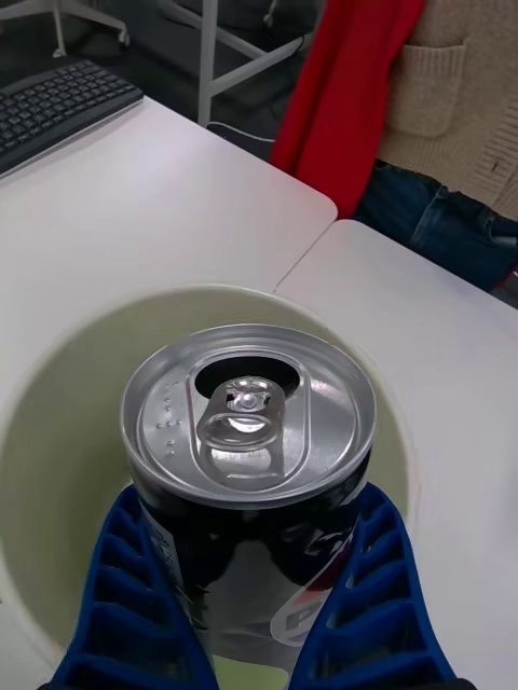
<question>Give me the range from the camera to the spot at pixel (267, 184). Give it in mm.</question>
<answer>about 669 mm</answer>
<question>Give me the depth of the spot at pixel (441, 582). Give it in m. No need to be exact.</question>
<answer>about 0.40 m</answer>
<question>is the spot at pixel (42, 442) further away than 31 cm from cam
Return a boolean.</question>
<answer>false</answer>
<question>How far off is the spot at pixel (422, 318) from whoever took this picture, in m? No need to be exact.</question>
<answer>about 0.57 m</answer>
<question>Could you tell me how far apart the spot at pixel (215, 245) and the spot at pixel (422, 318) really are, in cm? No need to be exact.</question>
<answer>about 30 cm</answer>
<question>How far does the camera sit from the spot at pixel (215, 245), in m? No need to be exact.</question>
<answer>about 0.59 m</answer>
